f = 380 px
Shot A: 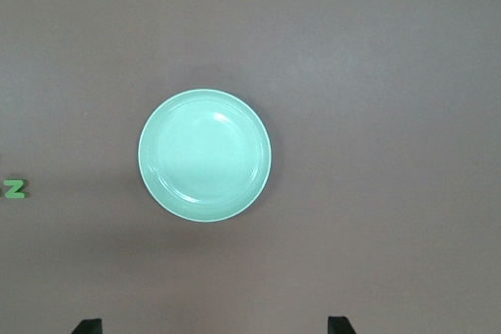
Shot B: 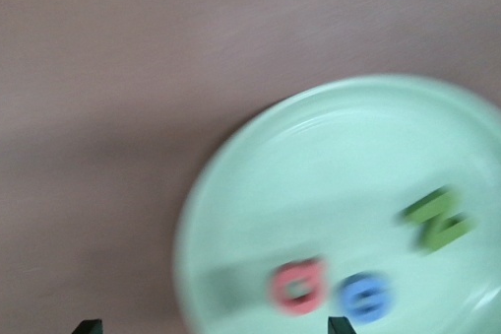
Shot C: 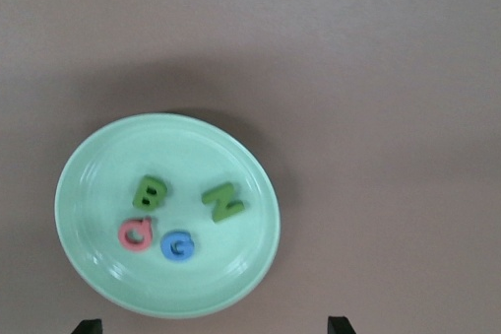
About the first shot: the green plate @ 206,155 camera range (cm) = 58.8
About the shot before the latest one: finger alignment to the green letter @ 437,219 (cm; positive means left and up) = (-12.3, 3.5)
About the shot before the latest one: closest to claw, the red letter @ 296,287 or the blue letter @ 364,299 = red letter
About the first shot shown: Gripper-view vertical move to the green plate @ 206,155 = up
